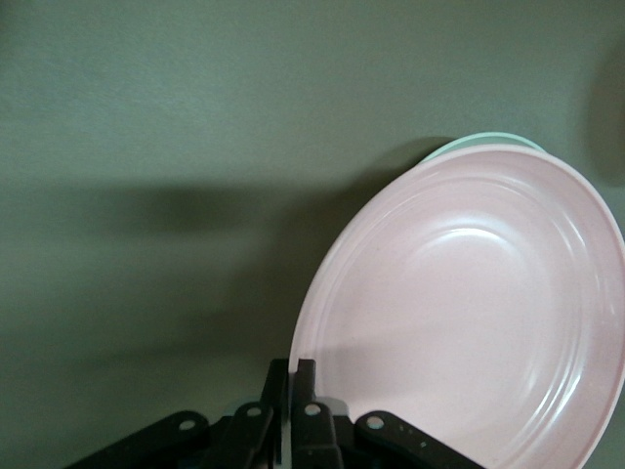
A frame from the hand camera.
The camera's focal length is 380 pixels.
Is point [260, 190] less than 10cm from the camera?
(1) No (2) Yes
Answer: 1
Is point [536, 256] less than 10cm from the camera?
(1) No (2) Yes
Answer: 1
Is point [472, 276] less than 9.3cm from the camera?
(1) Yes (2) No
Answer: 2
Is point [78, 388] less than 10cm from the camera?
(1) Yes (2) No
Answer: 2
Is point [485, 344] less than 8cm from the camera?
(1) No (2) Yes
Answer: 1
Is point [486, 328] less than 9.9cm from the camera?
(1) Yes (2) No
Answer: 2
Please report the distance between the lens and point [353, 36].
(1) 14.9cm (2) 23.5cm
Answer: 2
